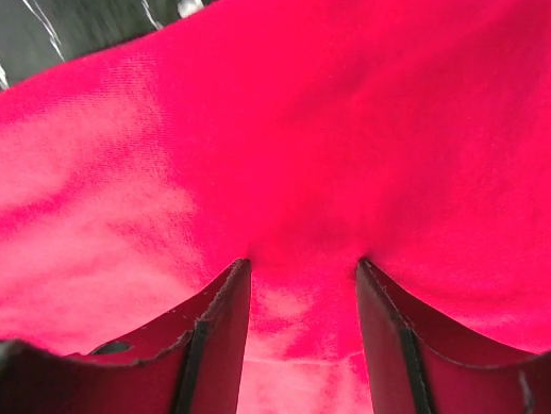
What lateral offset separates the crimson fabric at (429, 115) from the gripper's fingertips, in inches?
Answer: Right by 1.4 inches
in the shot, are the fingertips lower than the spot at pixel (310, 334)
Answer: No
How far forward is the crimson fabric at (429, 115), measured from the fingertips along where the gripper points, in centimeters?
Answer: 1.6 centimeters
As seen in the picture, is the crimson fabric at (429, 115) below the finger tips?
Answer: No
